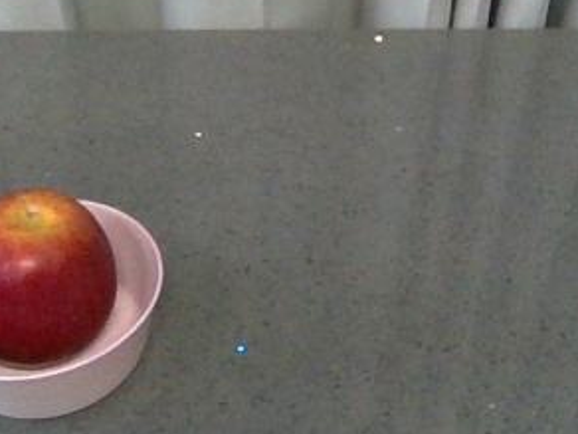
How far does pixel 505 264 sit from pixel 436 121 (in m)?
0.158

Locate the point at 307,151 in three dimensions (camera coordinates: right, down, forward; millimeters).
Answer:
(12, -46, 552)

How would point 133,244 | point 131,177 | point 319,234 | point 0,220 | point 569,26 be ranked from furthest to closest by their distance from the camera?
point 569,26 → point 131,177 → point 319,234 → point 133,244 → point 0,220

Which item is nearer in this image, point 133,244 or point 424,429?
point 424,429

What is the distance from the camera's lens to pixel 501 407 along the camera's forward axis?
1.276ft

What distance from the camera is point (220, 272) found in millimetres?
449

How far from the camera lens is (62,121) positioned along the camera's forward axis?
1.872 feet

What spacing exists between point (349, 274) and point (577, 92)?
0.295 m

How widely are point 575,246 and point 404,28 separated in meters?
0.311

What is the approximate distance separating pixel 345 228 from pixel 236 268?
0.076 metres

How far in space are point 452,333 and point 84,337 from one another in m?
0.188

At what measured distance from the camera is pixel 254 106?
0.597 meters

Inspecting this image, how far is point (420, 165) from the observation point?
0.542m

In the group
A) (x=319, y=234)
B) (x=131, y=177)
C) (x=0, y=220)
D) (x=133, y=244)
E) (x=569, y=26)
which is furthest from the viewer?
(x=569, y=26)

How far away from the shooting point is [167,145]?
0.549 metres

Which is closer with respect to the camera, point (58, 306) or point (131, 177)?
point (58, 306)

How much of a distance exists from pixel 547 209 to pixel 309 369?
0.204 meters

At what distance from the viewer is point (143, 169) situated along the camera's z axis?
1.723ft

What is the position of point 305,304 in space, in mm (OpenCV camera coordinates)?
(8, 46, 434)

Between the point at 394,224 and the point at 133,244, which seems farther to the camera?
the point at 394,224

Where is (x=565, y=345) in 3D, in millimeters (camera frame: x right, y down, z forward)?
(139, 64, 421)

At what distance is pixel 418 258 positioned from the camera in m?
0.468

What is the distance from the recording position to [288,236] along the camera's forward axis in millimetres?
476
